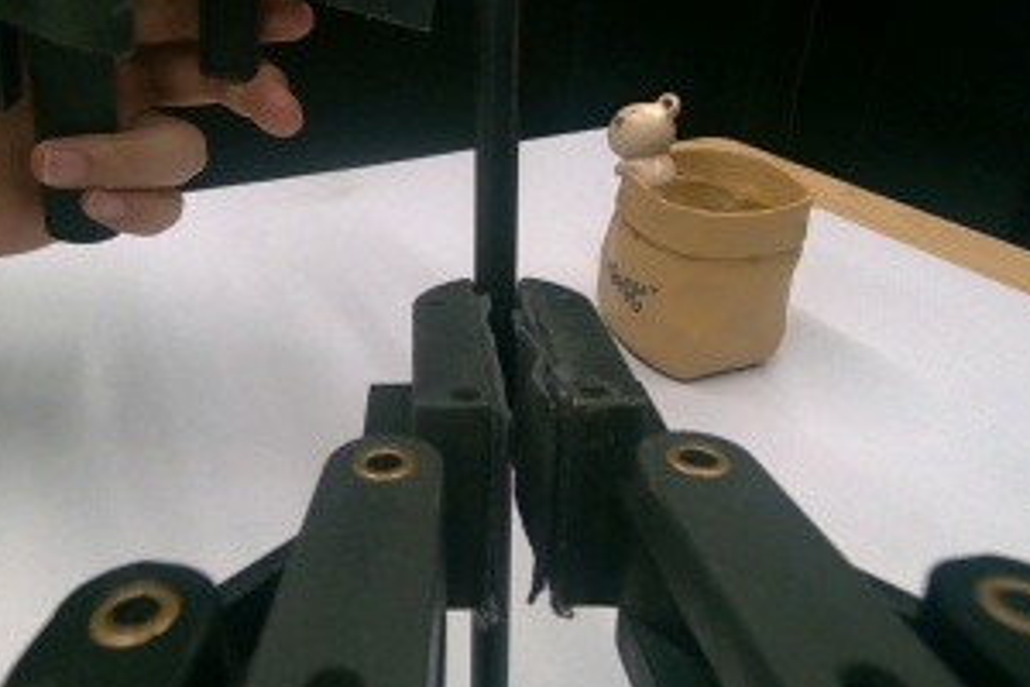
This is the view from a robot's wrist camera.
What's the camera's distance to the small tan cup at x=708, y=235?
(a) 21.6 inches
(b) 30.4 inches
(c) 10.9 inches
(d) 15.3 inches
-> c
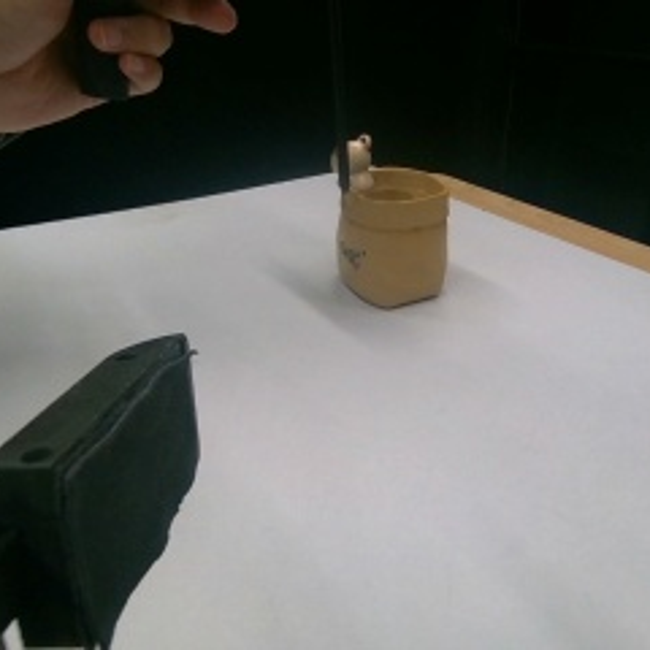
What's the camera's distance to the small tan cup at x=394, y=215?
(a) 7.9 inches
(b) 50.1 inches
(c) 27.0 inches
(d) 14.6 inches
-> d
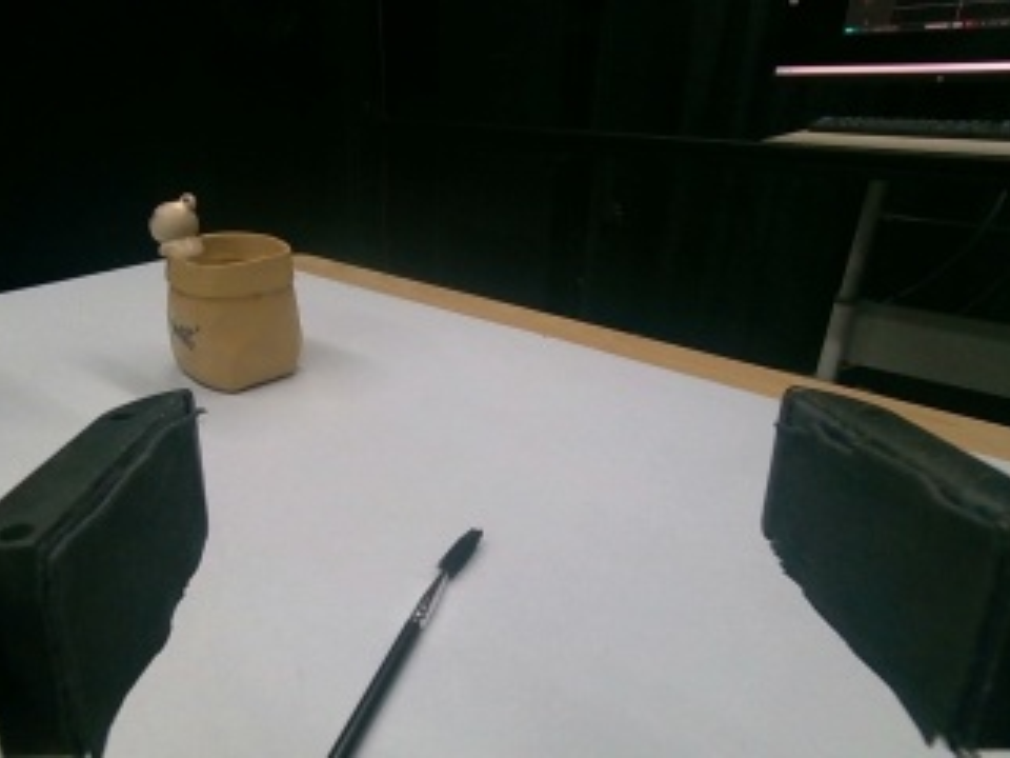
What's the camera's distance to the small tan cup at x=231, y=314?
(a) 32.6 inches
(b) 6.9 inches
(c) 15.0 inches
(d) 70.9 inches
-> c
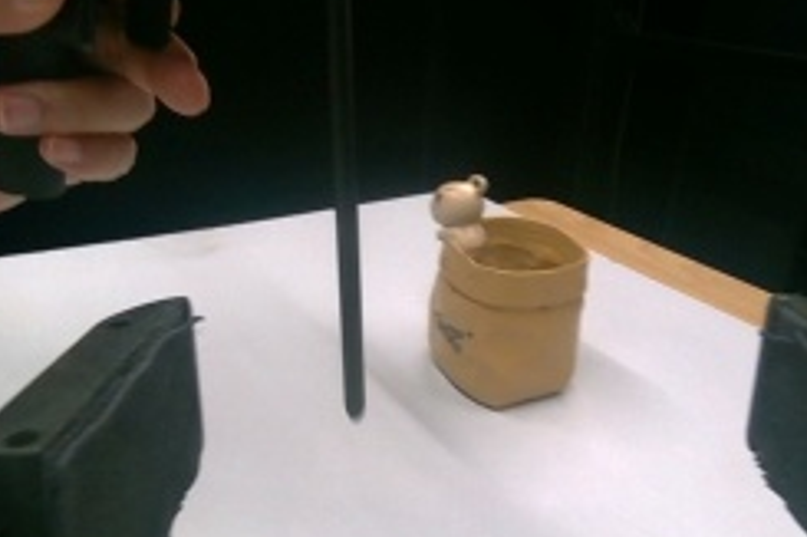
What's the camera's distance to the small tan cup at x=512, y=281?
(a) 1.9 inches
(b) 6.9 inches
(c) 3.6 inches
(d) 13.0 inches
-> d
